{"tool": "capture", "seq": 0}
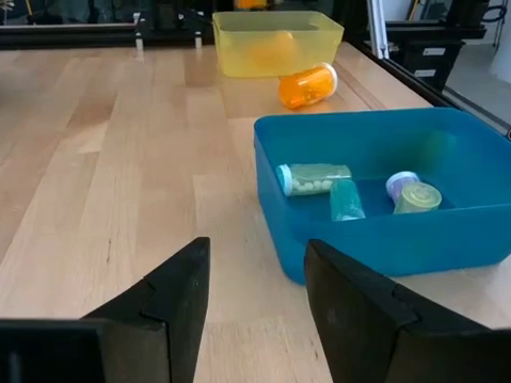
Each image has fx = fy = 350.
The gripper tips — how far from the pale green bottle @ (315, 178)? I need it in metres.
0.196m.
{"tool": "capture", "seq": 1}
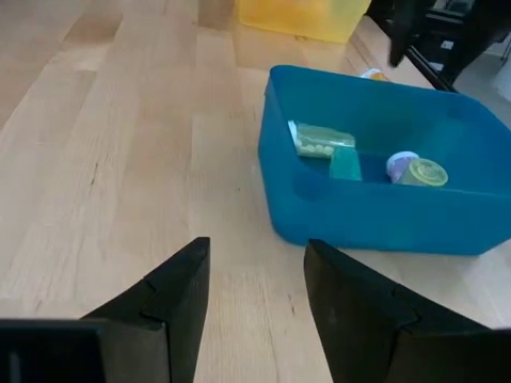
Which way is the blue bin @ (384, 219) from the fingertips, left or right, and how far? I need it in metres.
Right by 0.083m.
